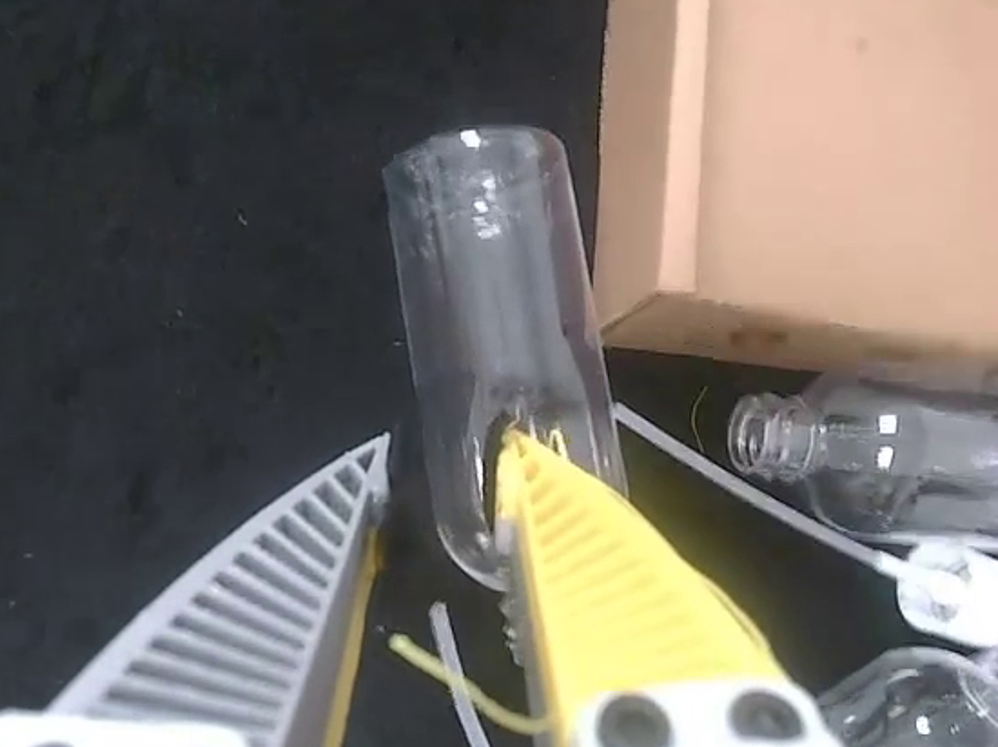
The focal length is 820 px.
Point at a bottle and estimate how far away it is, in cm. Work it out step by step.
Pixel: (895, 457)
Opposite edges: (905, 541), (918, 385)
Apparent size = sqrt((918 - 905)^2 + (541 - 385)^2) = 157 px
True size ≈ 3.5 cm
Depth = focal length * true size / apparent size = 820 * 3.5 / 157 = 18.3 cm
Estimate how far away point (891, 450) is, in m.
0.183
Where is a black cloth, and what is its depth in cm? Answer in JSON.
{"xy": [173, 104], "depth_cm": 20.4}
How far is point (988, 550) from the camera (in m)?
0.212
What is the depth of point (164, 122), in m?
0.203
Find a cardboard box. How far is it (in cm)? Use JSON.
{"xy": [846, 104], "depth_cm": 24.1}
